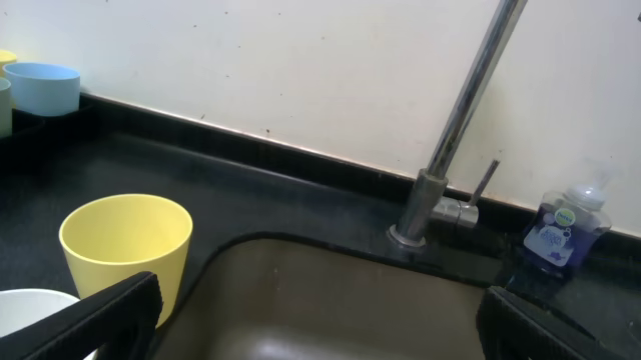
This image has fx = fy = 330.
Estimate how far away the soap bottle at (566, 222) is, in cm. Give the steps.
Physical span ≈ 14.8 cm
Edge pixels: (533, 264), (607, 173)
Apparent span = √((607 - 533)² + (264 - 173)²) = 117 px
Depth = focal length × physical span / apparent span = 330 × 14.8 / 117 = 41.7 cm
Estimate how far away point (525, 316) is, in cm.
7.5
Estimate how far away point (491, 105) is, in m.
0.443
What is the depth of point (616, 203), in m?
0.488
